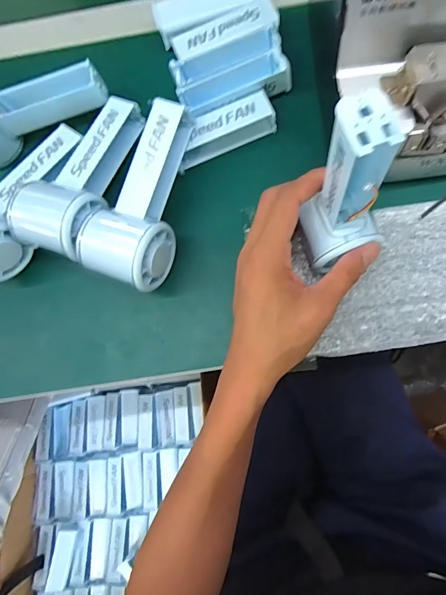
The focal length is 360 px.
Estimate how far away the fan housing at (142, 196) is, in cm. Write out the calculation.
Opposite edges: (184, 107), (111, 277)
Actual size ≈ 15.6 cm
Apparent size = √((184 - 111)² + (277 - 107)²) = 185 px
Distance = focal length · actual size / apparent size = 360 · 15.6 / 185 = 30.4 cm
